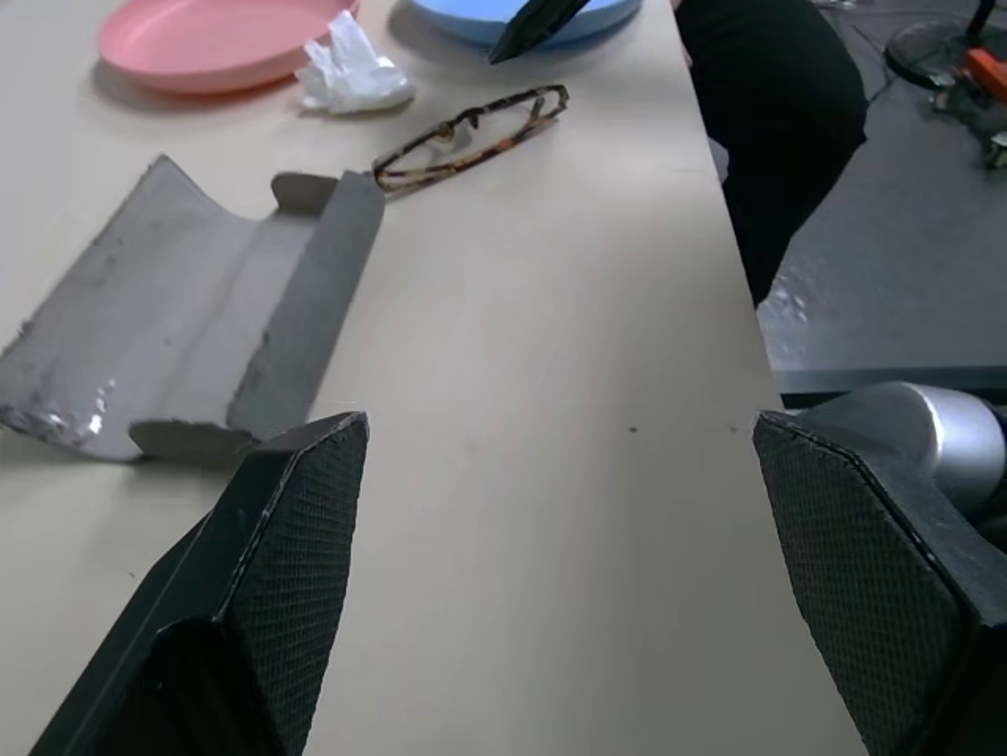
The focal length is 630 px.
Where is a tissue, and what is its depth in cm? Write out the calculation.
Position in the image: (348, 77)
Endpoints: (311, 41), (371, 109)
Size in the image = √((371 − 311)² + (109 − 41)²) = 91 px
Real size ≈ 5.8 cm
Depth = focal length × real size ÷ size in the image = 630 × 5.8 ÷ 91 = 40.2 cm
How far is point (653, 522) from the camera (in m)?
0.208
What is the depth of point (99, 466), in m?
0.240
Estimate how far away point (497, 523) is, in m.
0.211
